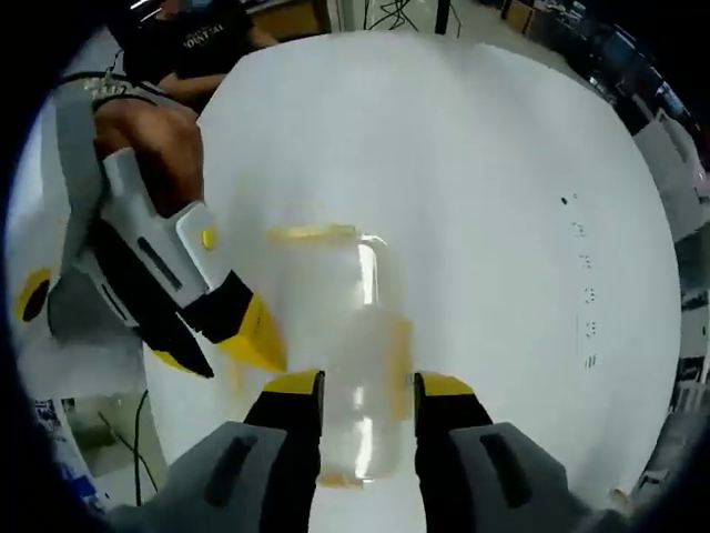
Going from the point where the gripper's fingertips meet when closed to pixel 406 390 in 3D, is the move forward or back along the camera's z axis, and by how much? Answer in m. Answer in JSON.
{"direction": "forward", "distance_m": 0.063}

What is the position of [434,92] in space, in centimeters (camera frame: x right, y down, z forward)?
(10.6, -26.7, 26.6)

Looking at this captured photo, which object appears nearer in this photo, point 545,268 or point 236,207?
point 545,268

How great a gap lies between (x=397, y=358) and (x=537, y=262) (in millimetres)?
182

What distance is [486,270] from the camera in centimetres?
20.8

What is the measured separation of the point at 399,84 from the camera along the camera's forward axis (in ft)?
0.90

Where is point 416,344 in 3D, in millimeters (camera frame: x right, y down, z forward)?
(47, 66, 199)

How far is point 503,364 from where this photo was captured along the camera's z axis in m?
0.19

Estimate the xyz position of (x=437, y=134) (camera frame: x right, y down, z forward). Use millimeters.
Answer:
(91, -168, 245)

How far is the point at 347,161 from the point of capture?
24.3 centimetres

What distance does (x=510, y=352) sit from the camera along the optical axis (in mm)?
190

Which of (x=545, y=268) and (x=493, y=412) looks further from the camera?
(x=545, y=268)

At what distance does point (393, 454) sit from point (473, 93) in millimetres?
493

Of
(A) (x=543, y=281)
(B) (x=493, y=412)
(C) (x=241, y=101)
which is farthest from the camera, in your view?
(C) (x=241, y=101)

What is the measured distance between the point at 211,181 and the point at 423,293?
30.2cm

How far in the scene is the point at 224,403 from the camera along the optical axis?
0.19 metres

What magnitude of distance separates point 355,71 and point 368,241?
314 millimetres

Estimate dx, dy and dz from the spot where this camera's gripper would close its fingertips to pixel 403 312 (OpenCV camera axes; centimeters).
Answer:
(2.4, -1.8, 7.8)

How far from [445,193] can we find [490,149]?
0.11 m

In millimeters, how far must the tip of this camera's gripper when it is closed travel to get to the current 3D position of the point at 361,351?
76

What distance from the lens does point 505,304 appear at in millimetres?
200

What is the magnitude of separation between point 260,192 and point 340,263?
13.1 cm

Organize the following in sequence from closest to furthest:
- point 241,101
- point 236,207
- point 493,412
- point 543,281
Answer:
1. point 493,412
2. point 543,281
3. point 236,207
4. point 241,101

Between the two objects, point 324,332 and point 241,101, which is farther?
point 241,101

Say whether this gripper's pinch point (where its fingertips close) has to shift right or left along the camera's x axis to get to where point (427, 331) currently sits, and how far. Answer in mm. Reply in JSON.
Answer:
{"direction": "right", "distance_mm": 46}

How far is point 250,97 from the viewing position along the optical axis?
294mm

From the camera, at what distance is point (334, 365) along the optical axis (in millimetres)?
199
